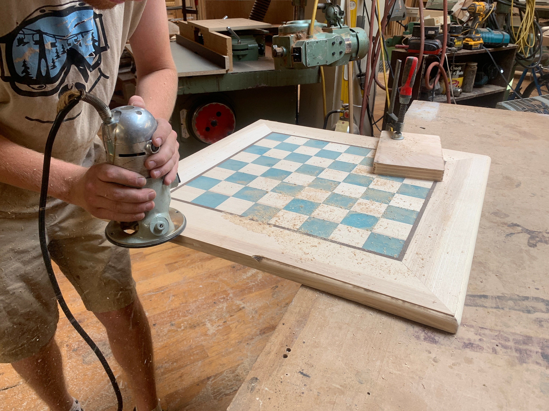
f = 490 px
From this vantage point, how far off is the handheld wood router? I need it in mm.
Answer:
886 millimetres or so.
From this vantage point, how far off is point (511,234)? I need it in mm.
Answer:
1082 millimetres or so.
From this vantage point, how far off is point (417,262)? I need it in mm.
Answer:
905 millimetres or so.
From this vantage point, how far off is point (444,225)? I need it in mm.
Answer:
1002 millimetres or so.
From this vantage point, how far off is point (514,302)? I need it in mm.
Answer:
896 millimetres or so.
how far point (417,262) from the handheld wood router at (133,158)
I need it in mm.
Answer:
approx 557 millimetres
